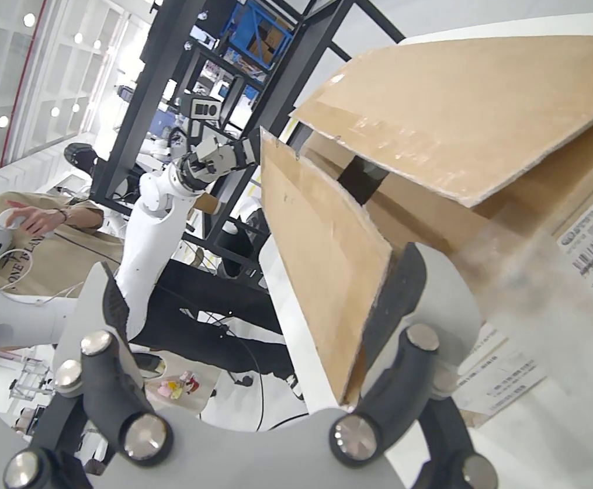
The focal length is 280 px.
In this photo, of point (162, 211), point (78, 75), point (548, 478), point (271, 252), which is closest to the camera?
point (548, 478)

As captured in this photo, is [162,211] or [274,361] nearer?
[162,211]

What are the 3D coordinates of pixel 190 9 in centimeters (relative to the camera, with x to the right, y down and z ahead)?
(-27.7, -61.9, 67.7)

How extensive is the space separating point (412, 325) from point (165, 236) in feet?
1.814

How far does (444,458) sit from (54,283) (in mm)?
1004

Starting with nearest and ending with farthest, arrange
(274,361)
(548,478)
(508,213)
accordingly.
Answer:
(508,213) → (548,478) → (274,361)

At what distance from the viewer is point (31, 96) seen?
3548 mm

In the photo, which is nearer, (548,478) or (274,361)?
(548,478)

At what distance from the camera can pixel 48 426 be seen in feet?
0.207

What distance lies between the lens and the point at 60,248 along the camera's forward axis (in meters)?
0.795

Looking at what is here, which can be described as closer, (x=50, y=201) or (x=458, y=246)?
(x=458, y=246)

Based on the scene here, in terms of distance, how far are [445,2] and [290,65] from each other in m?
1.287

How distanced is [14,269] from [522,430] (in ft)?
3.714

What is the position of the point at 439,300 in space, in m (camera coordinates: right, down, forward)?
(0.039, 0.016, 0.083)

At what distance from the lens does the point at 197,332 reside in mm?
1013

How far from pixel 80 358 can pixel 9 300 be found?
540 mm

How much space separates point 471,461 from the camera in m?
0.070

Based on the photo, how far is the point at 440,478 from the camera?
0.071 m

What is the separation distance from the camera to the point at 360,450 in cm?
5.6

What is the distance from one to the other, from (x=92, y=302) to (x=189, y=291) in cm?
99.9

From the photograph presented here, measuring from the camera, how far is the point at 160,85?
0.773m

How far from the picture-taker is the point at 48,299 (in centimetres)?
46.3

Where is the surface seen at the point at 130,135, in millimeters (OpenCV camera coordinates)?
(-435, -276, 681)
